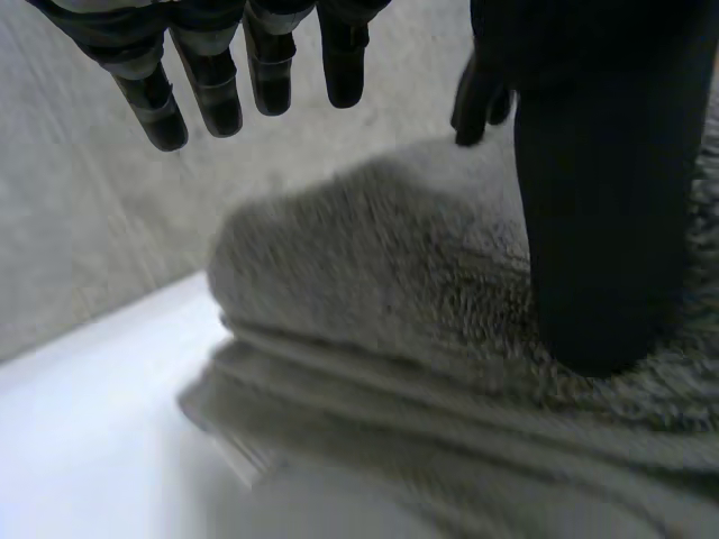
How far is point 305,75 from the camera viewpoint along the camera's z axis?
0.67 meters

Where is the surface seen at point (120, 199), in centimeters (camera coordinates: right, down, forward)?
(-29.3, -9.0, 53.5)

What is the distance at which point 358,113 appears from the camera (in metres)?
0.72

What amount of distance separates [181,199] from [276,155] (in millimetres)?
153

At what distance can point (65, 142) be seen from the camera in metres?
0.50

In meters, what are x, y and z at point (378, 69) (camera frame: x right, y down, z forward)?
(0.030, -0.345, 0.742)

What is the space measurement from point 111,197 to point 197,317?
199mm

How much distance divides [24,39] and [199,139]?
20.1cm

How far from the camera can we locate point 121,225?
53.7 cm

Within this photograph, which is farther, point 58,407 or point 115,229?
point 115,229

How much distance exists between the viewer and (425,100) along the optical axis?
0.81 metres

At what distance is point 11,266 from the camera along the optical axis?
478 millimetres

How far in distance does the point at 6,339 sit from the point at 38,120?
9.63 inches

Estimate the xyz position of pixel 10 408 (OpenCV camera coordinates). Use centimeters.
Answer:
(-30.4, 11.8, 38.0)

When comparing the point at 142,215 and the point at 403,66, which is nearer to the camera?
the point at 142,215

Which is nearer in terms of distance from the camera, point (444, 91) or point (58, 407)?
point (58, 407)

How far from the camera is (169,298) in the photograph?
0.53 metres

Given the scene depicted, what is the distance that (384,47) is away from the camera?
29.41 inches

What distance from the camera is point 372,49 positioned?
2.408 feet

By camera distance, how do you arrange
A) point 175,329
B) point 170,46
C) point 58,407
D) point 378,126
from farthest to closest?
point 378,126 → point 170,46 → point 175,329 → point 58,407

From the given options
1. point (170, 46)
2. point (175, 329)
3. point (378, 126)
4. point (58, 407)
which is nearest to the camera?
point (58, 407)

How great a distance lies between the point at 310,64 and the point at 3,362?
0.56m

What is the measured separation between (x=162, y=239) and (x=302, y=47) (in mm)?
355
